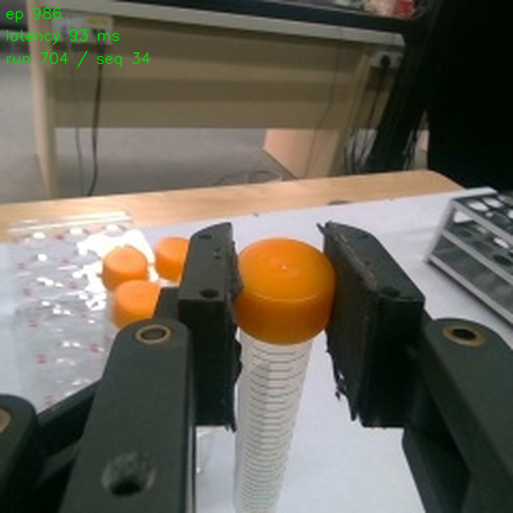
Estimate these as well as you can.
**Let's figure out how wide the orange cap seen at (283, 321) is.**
Something like 1.9 cm.

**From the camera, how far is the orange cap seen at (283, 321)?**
I'd say 9.7 cm.

